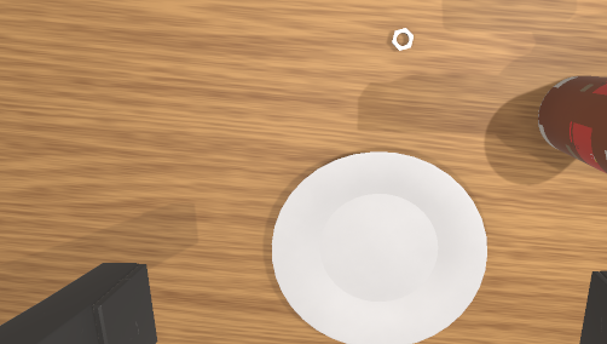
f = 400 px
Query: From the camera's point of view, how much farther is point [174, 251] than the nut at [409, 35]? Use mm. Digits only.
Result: 101
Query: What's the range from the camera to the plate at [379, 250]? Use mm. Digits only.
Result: 381
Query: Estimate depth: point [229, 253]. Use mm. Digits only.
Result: 413
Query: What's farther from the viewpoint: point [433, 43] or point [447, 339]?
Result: point [447, 339]
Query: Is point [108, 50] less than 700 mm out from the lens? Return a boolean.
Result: True
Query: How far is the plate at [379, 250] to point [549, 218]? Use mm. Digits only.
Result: 163
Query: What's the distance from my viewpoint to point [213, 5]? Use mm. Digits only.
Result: 352
